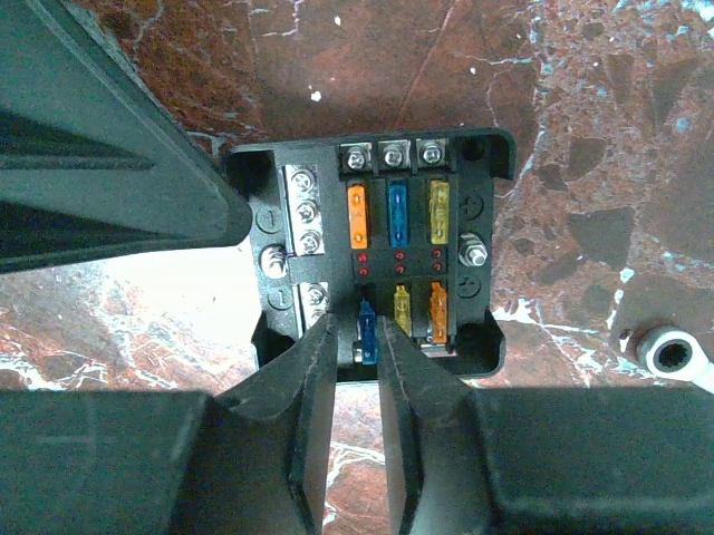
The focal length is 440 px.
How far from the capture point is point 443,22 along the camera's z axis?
0.473 feet

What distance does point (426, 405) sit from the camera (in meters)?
0.073

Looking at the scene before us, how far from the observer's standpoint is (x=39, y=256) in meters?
0.098

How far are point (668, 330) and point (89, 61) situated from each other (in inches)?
8.44

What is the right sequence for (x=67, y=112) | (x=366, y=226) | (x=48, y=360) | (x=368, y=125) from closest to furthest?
(x=67, y=112), (x=366, y=226), (x=368, y=125), (x=48, y=360)

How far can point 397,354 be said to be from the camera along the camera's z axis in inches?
4.05

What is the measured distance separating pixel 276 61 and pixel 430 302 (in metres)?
0.097

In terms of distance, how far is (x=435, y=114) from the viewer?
154 mm

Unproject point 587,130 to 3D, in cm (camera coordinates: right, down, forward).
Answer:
(8.2, -5.0, 15.6)

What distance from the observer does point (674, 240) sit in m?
0.170

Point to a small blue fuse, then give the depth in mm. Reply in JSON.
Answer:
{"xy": [367, 331], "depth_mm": 147}

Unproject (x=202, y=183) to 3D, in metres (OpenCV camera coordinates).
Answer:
(-0.042, -0.023, 0.116)

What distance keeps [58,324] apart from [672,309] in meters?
0.257

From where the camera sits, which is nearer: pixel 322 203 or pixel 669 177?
pixel 322 203

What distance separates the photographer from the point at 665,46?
0.146 m

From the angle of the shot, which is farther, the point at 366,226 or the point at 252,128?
the point at 252,128

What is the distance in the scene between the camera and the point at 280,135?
15.7 centimetres

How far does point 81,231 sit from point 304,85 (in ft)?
0.283
